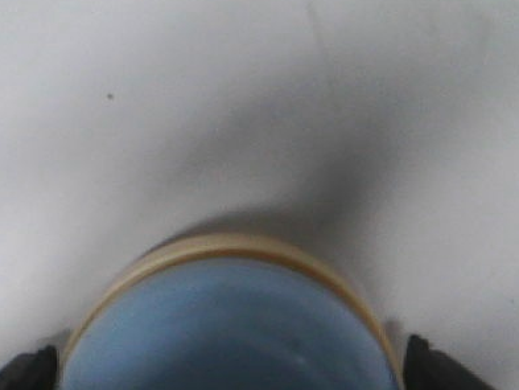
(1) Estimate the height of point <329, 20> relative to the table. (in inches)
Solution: 0 inches.
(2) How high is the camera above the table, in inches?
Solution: 5 inches.
